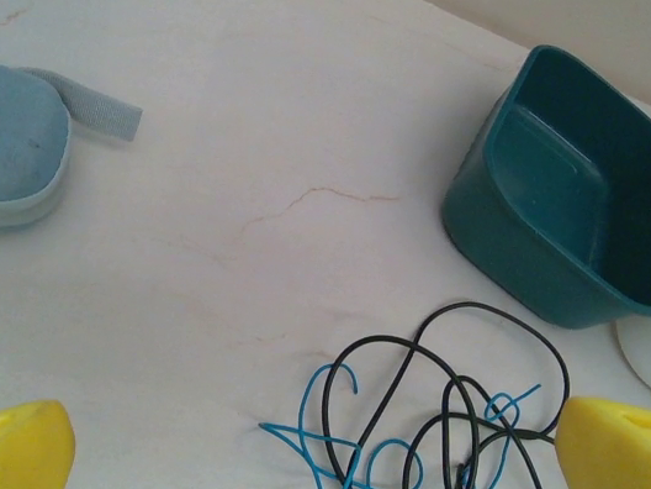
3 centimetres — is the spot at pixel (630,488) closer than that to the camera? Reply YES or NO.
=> NO
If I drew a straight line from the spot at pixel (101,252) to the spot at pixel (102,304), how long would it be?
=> approx. 2.7 centimetres
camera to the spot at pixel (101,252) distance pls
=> approx. 23.6 centimetres
